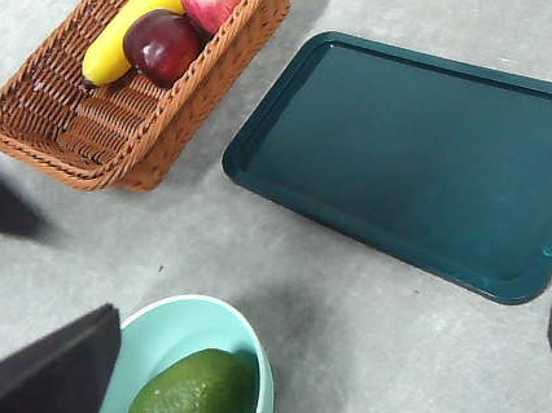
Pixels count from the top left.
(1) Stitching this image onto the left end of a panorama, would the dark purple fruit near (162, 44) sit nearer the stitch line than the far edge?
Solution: no
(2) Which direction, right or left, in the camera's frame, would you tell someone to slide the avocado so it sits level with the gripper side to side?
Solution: right
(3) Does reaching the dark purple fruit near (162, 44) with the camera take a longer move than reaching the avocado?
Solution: yes
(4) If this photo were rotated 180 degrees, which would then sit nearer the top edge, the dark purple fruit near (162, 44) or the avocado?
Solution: the avocado
